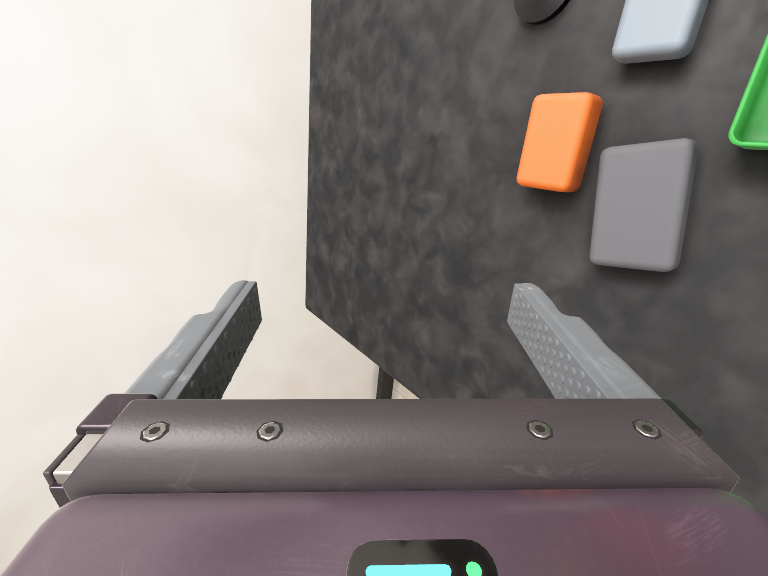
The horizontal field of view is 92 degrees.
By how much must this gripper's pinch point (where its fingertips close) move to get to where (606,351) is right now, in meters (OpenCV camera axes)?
(0.068, 0.014, -0.049)

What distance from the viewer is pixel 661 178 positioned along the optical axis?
1.007 ft

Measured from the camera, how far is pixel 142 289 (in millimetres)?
1137

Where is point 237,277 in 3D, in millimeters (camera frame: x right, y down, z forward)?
(-522, -37, 1312)

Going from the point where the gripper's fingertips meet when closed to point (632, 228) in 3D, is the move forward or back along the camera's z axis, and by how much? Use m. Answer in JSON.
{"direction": "forward", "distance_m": 0.165}

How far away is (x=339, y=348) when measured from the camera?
5.699 ft

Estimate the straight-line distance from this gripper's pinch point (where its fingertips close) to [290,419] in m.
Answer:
0.097

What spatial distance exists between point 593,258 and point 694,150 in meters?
0.113

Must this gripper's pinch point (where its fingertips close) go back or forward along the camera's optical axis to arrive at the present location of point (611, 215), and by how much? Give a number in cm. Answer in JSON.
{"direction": "forward", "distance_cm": 17.7}

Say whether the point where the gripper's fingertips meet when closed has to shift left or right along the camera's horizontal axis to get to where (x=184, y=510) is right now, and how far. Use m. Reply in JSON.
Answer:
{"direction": "left", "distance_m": 0.030}

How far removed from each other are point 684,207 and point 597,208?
6.5 centimetres

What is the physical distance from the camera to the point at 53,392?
108.3 cm

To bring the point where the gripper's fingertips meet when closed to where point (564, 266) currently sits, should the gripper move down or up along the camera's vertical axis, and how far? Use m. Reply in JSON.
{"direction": "up", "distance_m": 0.030}

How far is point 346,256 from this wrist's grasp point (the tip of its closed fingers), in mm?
597

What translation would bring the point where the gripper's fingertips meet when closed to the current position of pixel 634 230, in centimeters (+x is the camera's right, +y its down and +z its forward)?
(22.2, -5.7, 16.4)

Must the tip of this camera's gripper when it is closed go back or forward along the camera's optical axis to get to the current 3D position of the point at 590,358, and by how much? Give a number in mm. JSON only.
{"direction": "back", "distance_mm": 53}

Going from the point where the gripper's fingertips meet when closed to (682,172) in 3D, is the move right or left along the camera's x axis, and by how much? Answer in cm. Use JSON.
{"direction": "right", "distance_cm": 23.9}

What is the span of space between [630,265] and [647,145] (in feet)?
0.338

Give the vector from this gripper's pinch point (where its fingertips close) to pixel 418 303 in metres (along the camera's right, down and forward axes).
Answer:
(0.055, 0.019, 0.440)

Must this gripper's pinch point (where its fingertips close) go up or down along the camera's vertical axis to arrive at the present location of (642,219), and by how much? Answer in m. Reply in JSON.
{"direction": "up", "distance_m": 0.066}
